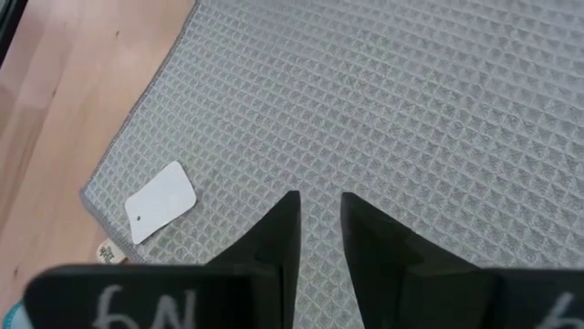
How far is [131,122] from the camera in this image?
0.688ft

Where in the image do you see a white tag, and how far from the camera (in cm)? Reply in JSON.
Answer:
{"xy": [163, 201], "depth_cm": 18.5}

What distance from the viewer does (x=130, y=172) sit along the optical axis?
0.653 ft

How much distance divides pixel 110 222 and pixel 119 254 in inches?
0.89

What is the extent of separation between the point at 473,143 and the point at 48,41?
34.4 centimetres

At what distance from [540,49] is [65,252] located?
0.301 metres

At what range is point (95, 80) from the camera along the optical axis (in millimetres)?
232

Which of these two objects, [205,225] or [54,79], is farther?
[54,79]

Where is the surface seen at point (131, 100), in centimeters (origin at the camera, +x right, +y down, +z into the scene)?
(-11.5, -4.7, 21.5)

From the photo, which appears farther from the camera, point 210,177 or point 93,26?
point 93,26

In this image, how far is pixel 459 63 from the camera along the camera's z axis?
14.8 centimetres

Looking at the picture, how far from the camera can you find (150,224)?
7.26 inches

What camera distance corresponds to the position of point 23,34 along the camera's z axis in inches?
11.03

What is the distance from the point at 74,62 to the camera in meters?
0.246

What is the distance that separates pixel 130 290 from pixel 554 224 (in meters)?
0.155

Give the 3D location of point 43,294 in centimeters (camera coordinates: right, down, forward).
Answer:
(-3.1, 1.6, 3.7)

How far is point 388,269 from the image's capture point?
6.9 centimetres

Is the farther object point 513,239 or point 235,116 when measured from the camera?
point 235,116
